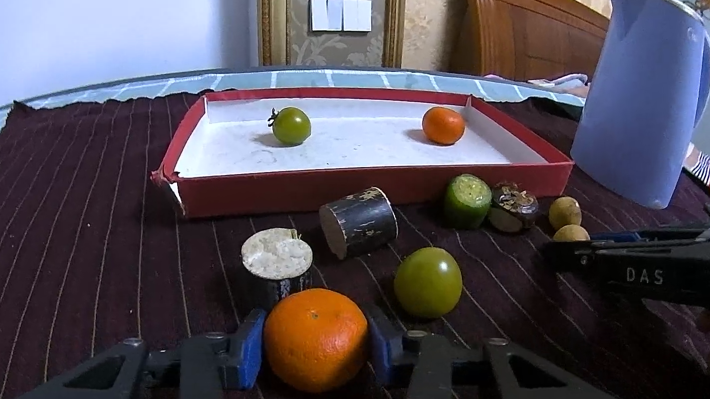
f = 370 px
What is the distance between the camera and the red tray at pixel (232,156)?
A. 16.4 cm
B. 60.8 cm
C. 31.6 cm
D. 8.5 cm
C
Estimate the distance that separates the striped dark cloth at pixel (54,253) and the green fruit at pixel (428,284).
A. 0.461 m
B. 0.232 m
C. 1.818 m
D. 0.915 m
B
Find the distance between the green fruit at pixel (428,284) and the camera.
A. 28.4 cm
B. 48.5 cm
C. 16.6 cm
C
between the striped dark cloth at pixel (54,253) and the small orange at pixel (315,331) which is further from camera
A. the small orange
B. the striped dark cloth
B
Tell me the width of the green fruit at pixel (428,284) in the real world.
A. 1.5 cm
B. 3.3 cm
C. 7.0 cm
B
